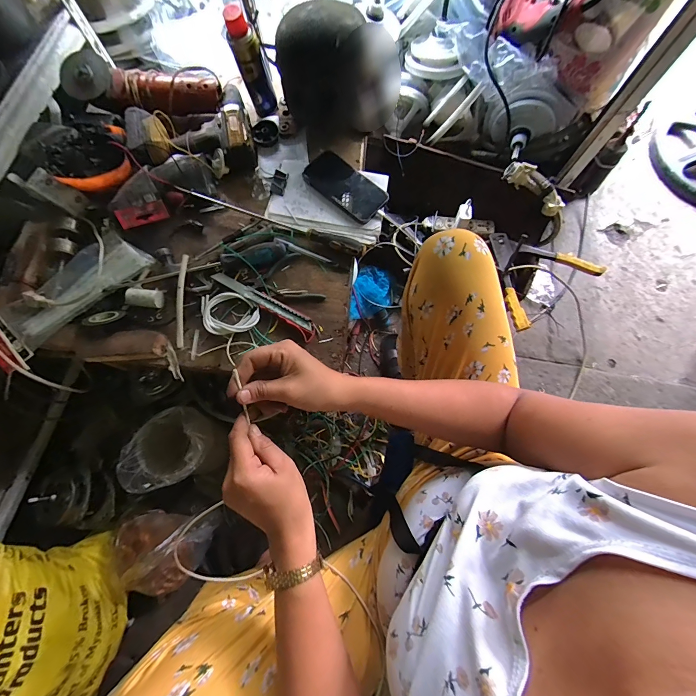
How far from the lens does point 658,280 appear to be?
0.942m

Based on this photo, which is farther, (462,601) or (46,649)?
(46,649)

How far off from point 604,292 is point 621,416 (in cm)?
88.1

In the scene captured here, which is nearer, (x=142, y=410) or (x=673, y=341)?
(x=142, y=410)

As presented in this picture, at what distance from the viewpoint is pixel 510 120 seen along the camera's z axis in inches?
27.17

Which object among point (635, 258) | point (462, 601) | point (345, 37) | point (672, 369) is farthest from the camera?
point (635, 258)

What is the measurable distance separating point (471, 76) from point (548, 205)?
12.55 inches

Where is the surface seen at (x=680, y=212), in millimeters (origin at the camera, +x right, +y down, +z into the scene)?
(1058, -431, 1033)

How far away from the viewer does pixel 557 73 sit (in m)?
0.631

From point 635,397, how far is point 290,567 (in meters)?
0.959

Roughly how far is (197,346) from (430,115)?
2.460 ft

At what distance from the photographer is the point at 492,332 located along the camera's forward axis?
1.525 ft

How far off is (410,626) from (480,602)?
0.062m

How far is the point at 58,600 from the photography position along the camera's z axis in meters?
0.569

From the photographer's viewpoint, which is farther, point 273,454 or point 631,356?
point 631,356

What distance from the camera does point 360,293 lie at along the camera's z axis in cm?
85.2

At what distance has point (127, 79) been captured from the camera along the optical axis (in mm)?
612

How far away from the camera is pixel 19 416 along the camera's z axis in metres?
0.716

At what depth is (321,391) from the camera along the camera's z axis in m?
0.340

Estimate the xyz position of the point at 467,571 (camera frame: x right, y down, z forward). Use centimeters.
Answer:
(9.4, 17.5, 25.3)

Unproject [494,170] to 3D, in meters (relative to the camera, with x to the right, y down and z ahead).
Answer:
(0.329, -0.399, 0.731)

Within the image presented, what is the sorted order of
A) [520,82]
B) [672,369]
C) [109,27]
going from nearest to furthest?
[520,82] < [109,27] < [672,369]

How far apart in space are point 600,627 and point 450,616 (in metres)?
0.104
